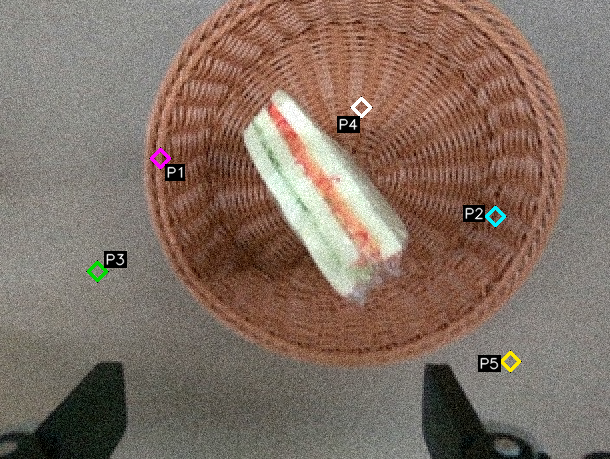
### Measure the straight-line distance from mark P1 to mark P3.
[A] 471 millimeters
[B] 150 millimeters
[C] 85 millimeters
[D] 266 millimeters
[B]

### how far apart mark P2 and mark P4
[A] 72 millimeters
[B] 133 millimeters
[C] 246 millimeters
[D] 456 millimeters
[B]

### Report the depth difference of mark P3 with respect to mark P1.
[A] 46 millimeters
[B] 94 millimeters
[B]

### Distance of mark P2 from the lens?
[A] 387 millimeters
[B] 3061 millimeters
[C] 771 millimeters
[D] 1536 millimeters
[A]

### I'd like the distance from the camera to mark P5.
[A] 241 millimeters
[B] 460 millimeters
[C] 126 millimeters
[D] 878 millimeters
[B]

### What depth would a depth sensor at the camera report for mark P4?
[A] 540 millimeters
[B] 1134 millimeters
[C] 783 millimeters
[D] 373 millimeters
[D]

